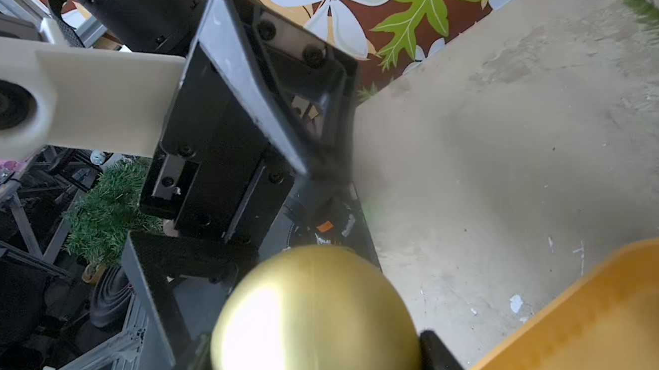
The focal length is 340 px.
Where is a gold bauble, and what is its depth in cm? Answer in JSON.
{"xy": [316, 362], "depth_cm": 7.1}
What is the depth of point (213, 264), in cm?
16.8
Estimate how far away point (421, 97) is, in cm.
61.7
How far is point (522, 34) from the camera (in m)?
0.561
